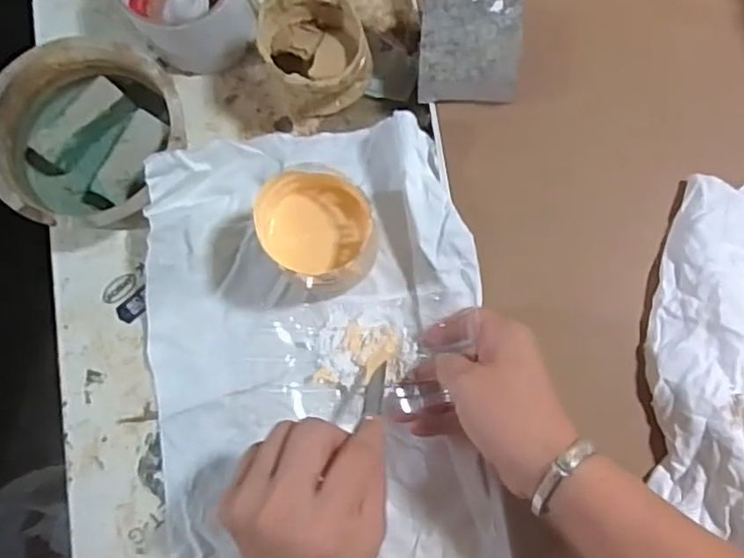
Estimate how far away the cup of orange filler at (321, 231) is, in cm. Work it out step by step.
Opposite edges: (254, 230), (375, 230)
Real span ≈ 7.7 cm
Span in the image = 375 - 254 = 121 px
Focal length ≈ 620 px
Distance from the camera = focal length × real span / span in the image = 620 × 7.7 / 121 = 39.5 cm
